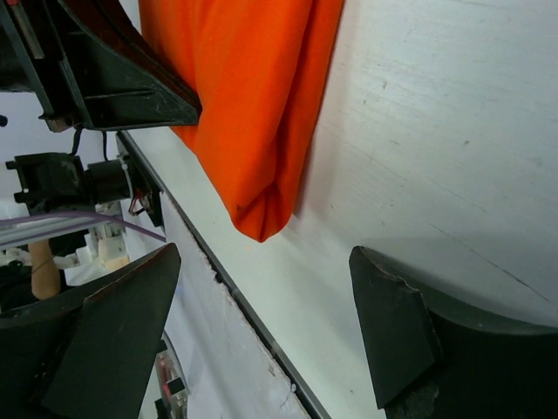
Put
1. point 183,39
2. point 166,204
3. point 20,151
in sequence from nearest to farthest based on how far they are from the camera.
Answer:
point 183,39, point 166,204, point 20,151

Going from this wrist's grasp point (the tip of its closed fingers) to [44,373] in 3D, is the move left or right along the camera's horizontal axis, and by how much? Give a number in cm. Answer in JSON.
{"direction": "left", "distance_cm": 3.8}

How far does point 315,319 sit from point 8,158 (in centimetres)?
76.8

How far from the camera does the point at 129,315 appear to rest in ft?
0.33

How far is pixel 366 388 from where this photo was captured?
16.9 centimetres

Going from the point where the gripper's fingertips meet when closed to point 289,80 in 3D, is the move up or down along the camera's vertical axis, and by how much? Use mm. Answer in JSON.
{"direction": "up", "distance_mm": 69}

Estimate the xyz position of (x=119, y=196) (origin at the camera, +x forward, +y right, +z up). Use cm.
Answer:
(50.6, -23.9, 2.7)

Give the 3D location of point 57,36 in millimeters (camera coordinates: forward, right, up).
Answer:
(208, -137, 110)

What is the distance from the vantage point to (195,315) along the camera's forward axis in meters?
0.46

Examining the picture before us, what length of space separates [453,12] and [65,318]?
0.401 feet

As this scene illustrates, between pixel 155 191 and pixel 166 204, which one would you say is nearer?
pixel 166 204

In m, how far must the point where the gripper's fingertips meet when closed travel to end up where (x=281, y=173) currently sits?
0.04

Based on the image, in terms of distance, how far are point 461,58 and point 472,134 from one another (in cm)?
2.1

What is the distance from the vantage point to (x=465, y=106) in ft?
0.32

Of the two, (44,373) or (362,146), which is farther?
(362,146)

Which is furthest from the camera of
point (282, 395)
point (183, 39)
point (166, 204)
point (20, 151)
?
point (20, 151)

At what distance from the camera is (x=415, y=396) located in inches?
3.19

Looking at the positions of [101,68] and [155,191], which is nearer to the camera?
[101,68]

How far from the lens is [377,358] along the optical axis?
111 millimetres

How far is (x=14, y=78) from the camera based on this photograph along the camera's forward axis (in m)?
0.24

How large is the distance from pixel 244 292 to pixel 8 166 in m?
0.36

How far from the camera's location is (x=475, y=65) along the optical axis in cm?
9.1

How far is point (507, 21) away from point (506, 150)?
31 mm

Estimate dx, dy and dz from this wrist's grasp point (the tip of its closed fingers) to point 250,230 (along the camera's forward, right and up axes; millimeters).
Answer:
(21, -8, 9)

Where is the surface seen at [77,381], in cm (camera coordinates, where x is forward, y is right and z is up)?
(7.4, -4.5, -3.7)

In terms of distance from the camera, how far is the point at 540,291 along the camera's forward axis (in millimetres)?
92

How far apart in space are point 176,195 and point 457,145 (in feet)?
1.04
